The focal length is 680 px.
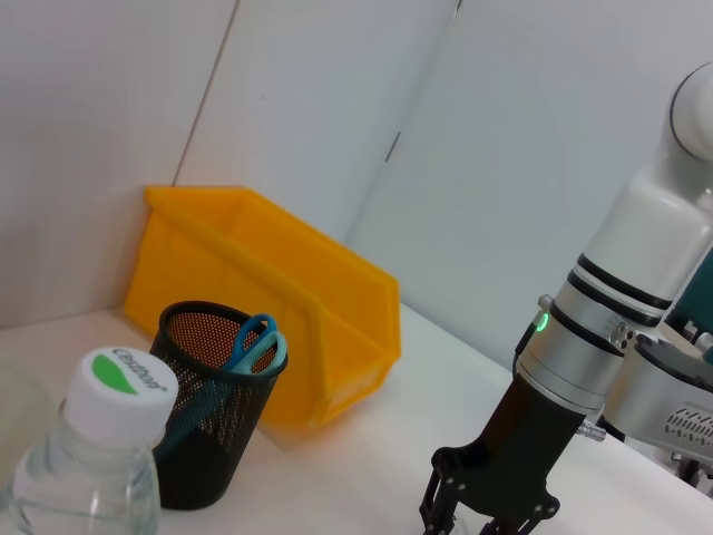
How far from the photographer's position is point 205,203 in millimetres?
611

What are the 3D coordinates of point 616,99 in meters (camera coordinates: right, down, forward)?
(0.309, -0.197, 0.790)

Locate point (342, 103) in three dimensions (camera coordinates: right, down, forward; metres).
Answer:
(-0.007, -0.184, 0.746)

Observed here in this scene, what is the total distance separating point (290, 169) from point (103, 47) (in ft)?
0.983

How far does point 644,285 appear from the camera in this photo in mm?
379

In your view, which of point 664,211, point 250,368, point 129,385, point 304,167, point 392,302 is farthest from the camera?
point 304,167

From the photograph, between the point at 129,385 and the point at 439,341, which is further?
the point at 439,341

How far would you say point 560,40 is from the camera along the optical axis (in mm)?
807

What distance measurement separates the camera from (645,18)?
30.09 inches

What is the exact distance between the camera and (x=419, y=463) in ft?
1.917

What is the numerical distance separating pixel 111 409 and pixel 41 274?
34.6cm

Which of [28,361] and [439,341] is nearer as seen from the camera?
[28,361]

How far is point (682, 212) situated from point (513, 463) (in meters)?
0.176

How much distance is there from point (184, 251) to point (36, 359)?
0.133 m

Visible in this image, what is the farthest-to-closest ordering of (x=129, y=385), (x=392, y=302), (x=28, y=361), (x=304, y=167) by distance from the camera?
1. (x=304, y=167)
2. (x=392, y=302)
3. (x=28, y=361)
4. (x=129, y=385)

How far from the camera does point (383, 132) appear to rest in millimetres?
875

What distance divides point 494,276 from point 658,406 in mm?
511

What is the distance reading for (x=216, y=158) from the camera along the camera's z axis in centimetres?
61.1

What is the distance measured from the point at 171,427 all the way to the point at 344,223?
0.561 metres

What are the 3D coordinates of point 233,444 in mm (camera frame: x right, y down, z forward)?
(-71, 107, 418)

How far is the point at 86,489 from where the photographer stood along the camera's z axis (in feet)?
0.711

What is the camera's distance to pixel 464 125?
87.3 centimetres

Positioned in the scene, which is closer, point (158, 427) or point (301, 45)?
point (158, 427)
